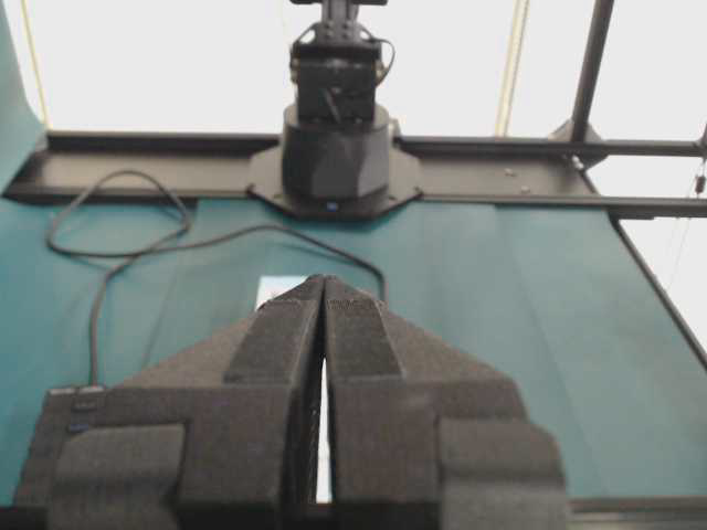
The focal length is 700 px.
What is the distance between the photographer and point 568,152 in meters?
0.968

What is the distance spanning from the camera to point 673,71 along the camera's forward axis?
1087mm

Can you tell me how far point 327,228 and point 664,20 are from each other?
672 millimetres

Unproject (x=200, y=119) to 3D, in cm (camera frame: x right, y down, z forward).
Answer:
(-23.6, -24.1, 119.5)

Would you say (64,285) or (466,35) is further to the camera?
(466,35)

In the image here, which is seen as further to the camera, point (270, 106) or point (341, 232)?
point (270, 106)

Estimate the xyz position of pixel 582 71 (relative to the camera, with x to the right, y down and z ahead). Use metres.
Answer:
(0.322, -0.252, 0.928)

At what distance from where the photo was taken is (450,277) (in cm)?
69.0

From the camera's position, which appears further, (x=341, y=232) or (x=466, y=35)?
(x=466, y=35)

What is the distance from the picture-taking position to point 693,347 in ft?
2.004

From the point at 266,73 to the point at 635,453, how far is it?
33.70 inches

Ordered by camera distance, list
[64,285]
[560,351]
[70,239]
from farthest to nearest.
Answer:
1. [70,239]
2. [64,285]
3. [560,351]

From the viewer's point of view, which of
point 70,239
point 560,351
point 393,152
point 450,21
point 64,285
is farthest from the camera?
point 450,21

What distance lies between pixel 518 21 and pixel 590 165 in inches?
11.63

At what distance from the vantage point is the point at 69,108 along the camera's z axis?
1196 mm

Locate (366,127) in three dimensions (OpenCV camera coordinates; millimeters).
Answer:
(29, -145, 761)

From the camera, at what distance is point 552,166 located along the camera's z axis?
93.0 cm

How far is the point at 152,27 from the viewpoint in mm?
1106

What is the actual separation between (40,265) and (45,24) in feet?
1.962

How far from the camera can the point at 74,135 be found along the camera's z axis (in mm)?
927

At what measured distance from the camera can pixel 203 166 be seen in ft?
2.921

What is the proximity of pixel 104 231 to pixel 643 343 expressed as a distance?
1.791 feet

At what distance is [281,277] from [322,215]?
0.136 m
